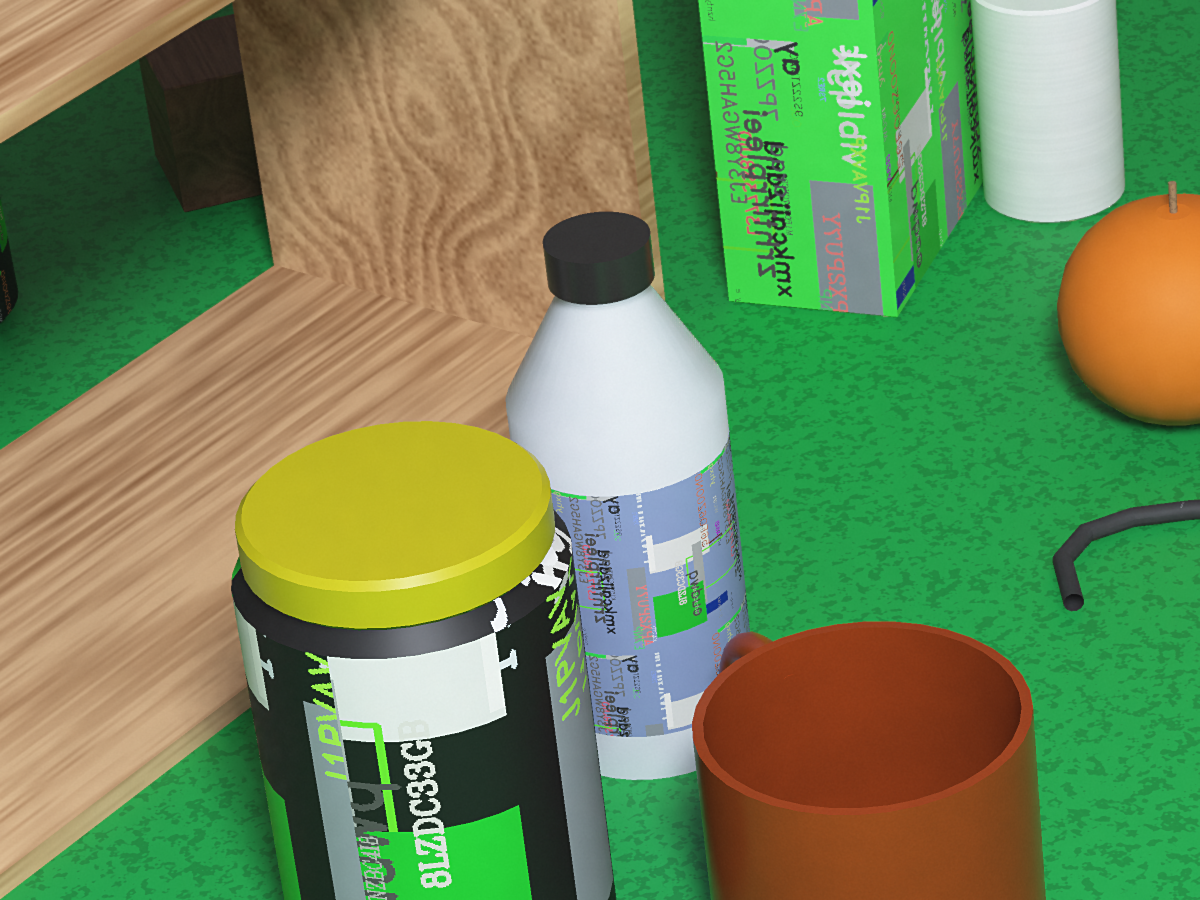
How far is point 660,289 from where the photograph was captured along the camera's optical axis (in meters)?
1.490

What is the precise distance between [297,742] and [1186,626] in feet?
1.005

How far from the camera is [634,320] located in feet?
4.128

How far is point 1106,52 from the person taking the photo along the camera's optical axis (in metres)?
1.553

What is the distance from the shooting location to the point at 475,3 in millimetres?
1471

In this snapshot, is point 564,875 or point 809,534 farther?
point 809,534

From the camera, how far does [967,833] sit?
1.170 metres

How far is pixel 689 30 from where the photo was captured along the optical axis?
1740 mm

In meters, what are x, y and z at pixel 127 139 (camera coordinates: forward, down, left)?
(1.709, -0.116, 0.177)

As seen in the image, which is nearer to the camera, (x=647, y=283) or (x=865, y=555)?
(x=647, y=283)

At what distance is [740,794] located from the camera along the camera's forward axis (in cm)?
117.3

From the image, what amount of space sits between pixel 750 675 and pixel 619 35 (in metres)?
0.288

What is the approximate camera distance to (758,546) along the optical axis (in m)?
1.417

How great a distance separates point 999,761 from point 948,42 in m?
0.439

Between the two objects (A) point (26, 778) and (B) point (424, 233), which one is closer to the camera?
(A) point (26, 778)

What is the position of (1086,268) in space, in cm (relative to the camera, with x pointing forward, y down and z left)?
(142.8, -5.7, -15.2)

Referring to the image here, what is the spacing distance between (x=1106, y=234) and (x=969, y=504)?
9.5 centimetres
